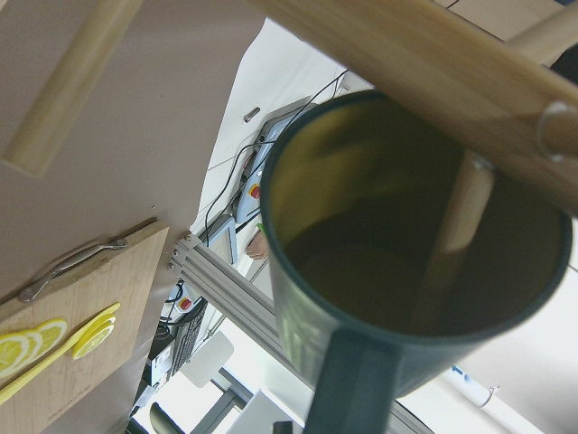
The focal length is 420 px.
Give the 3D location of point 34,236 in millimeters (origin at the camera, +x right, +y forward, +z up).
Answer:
(-214, 352, -14)

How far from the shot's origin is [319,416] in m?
0.082

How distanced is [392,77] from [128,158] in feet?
1.107

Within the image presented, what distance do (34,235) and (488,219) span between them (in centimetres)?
35.4

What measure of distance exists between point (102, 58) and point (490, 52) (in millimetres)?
96

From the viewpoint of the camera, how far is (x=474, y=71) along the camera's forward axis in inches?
3.75

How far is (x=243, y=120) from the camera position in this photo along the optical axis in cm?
78.1

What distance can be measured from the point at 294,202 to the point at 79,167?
0.889ft

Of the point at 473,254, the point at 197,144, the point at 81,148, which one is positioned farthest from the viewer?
the point at 197,144

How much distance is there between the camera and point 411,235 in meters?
0.159

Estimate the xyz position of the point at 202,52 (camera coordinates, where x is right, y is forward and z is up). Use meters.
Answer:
(-0.079, 0.385, 0.153)

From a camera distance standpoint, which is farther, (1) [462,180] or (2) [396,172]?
(2) [396,172]

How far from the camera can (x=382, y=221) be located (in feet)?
0.527

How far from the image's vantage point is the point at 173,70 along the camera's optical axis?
14.41 inches

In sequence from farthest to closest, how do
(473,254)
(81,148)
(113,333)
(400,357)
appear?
(113,333)
(81,148)
(473,254)
(400,357)

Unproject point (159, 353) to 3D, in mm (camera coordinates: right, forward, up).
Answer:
(-332, 1071, -340)

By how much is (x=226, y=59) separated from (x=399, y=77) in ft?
1.161

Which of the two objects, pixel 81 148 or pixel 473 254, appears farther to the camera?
pixel 81 148

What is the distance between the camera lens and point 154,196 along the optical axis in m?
0.477

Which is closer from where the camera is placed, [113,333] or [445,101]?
[445,101]

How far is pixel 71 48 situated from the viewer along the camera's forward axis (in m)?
0.106

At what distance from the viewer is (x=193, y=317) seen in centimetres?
126.0

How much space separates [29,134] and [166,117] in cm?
31.6
